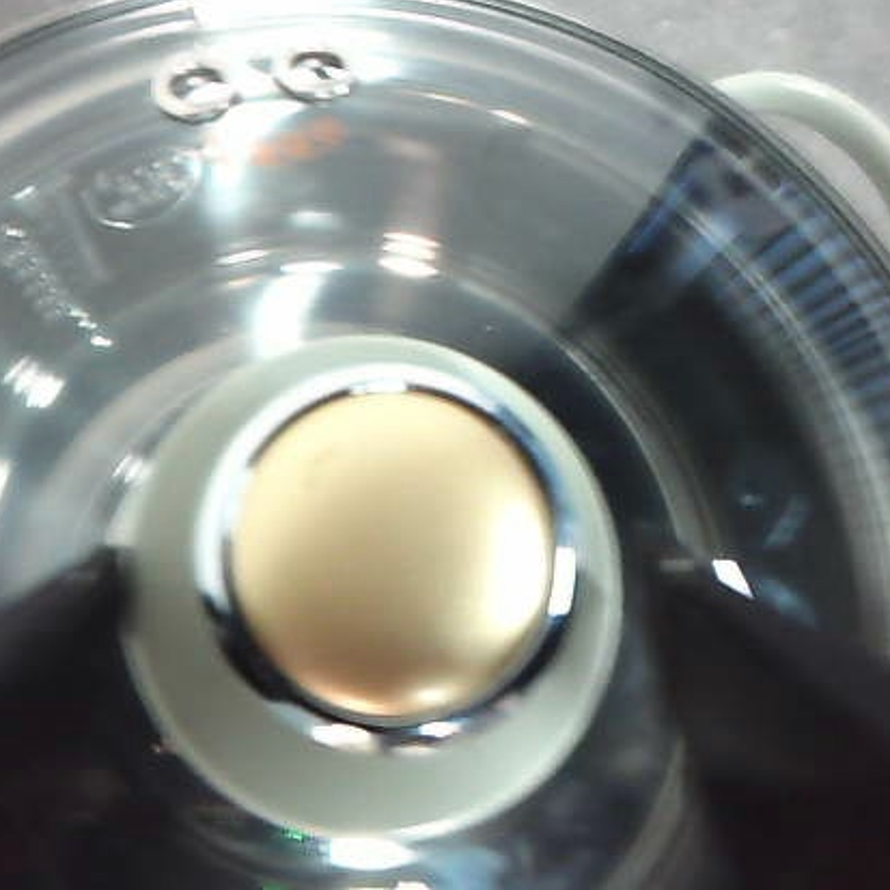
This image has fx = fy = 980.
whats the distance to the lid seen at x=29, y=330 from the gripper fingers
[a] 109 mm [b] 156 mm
a
